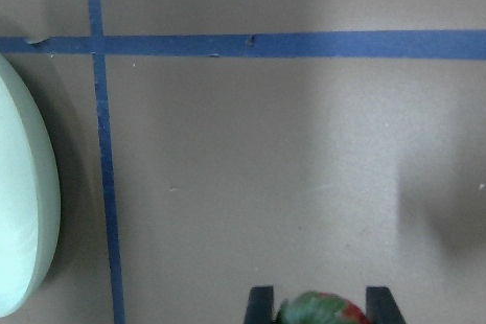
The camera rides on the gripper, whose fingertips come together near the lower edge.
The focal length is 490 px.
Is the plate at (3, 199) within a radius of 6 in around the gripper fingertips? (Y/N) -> N.
